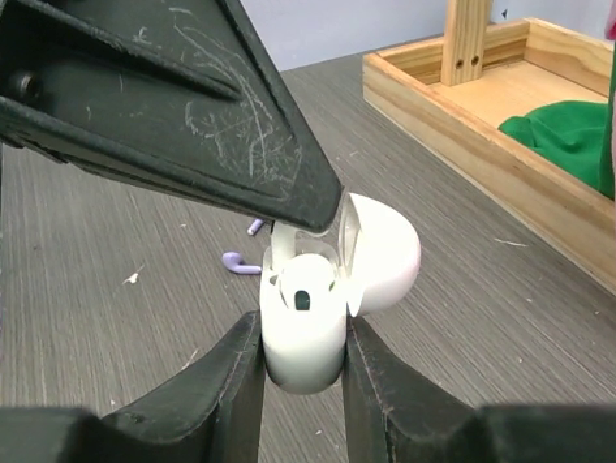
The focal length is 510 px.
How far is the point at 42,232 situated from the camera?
45.0 cm

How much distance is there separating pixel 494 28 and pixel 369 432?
2.092 feet

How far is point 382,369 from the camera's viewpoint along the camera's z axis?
0.10 m

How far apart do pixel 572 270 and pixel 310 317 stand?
31.4cm

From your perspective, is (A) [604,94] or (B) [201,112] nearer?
(B) [201,112]

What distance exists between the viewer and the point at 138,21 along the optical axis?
0.11m

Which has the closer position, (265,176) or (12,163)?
(265,176)

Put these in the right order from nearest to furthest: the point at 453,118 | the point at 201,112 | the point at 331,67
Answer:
the point at 201,112
the point at 453,118
the point at 331,67

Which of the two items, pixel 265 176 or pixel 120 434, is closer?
pixel 120 434

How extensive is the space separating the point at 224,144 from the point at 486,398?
0.783 feet

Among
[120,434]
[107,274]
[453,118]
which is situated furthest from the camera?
[453,118]

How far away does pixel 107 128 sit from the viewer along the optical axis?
11.2 centimetres

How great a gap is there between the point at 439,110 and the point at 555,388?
27.2cm

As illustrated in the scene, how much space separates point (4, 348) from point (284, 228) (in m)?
0.31

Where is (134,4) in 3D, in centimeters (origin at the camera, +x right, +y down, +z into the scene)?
(-3.8, -4.9, 11.4)

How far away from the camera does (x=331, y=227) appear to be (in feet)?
0.43

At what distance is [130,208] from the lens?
18.47 inches

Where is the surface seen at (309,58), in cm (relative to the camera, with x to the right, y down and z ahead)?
(0.2, -25.2, 76.4)

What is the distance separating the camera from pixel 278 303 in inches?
4.54

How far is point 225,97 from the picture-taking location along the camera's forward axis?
118 millimetres

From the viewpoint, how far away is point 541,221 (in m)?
0.39

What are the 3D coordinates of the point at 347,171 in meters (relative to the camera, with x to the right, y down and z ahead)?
(0.037, -0.056, 0.490)

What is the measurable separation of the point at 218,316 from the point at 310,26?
52.3 cm
